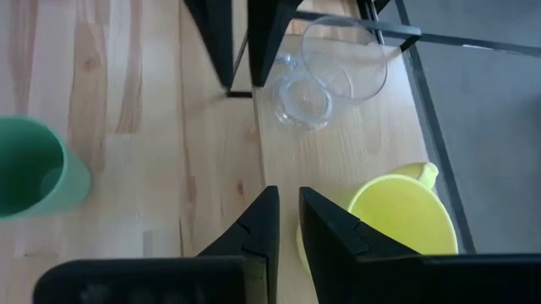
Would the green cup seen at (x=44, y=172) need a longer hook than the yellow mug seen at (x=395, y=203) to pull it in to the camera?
Yes
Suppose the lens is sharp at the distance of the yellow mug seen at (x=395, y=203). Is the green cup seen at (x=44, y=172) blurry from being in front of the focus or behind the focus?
Behind the focus
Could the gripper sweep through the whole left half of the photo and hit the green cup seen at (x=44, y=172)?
Yes
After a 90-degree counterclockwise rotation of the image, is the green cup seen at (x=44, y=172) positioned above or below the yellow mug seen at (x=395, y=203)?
Below
